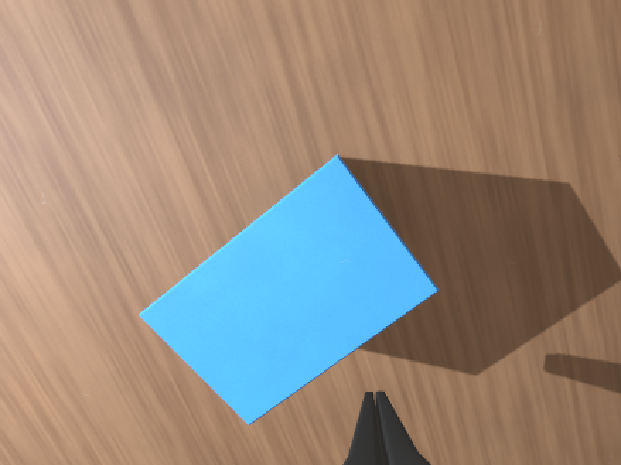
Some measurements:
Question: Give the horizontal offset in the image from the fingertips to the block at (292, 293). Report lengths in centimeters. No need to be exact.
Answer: Left by 3cm

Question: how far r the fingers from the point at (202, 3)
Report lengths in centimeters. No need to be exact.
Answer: 19cm

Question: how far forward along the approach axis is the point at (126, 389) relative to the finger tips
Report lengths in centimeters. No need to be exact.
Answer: 8cm

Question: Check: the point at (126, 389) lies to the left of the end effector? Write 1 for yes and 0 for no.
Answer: 1

